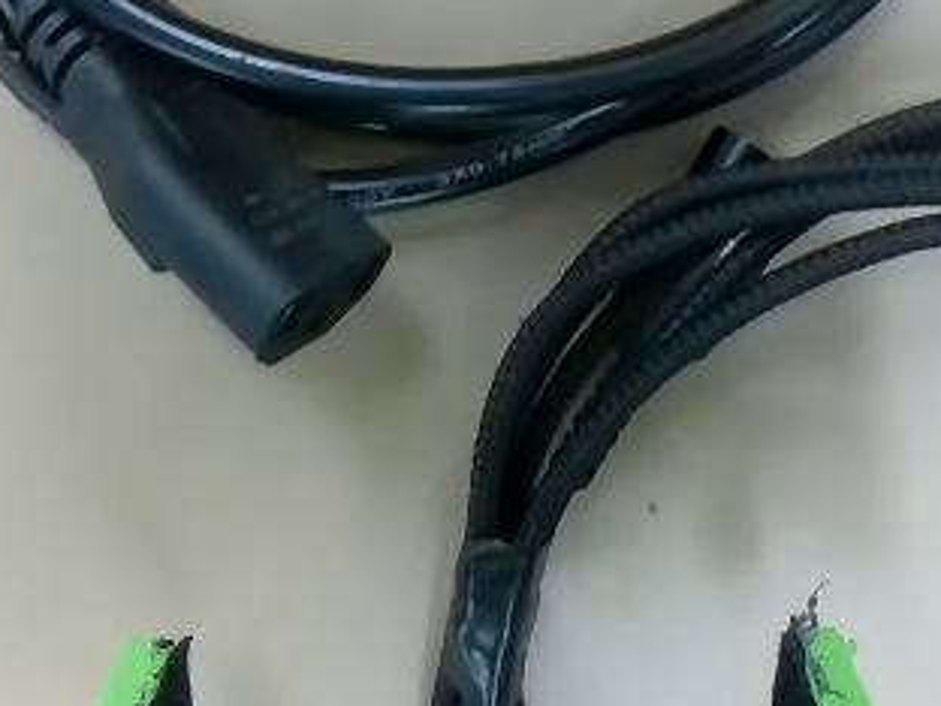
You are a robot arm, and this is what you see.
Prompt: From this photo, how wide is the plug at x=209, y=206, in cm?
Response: About 2 cm

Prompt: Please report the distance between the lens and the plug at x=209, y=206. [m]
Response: About 0.12 m

